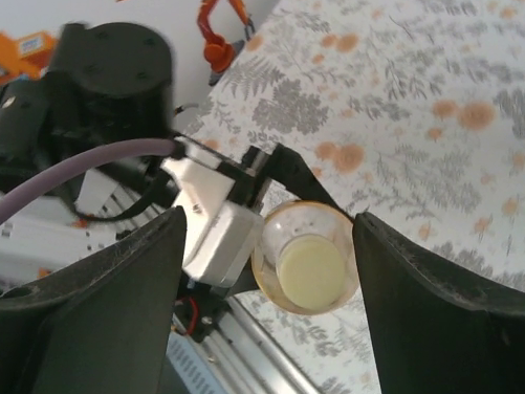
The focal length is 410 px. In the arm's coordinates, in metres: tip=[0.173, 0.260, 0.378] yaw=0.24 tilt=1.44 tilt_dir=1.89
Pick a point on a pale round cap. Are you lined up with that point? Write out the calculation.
Pale round cap: pixel (305, 274)
Going straight down, the gripper lands at: (319, 251)
Error right in the picture ≈ -0.008 m
Error up in the picture ≈ -0.008 m
Picture right, in the arm's axes = (cos(yaw), sin(yaw)) = (cos(0.24), sin(0.24)) = (0.971, 0.238)
Picture up, in the arm's axes = (-sin(yaw), cos(yaw)) = (-0.238, 0.971)
Move = error right * picture right + error up * picture up = -0.008 * (0.971, 0.238) + (-0.008) * (-0.238, 0.971) = (-0.006, -0.010) m
Goal = tip + move = (0.173, 0.260) + (-0.006, -0.010) = (0.167, 0.250) m
Length of the move = sqrt((-0.006)^2 + (-0.010)^2) = 0.012 m
Lined up (within 0.02 m)? 0.012 < 0.02, so yes
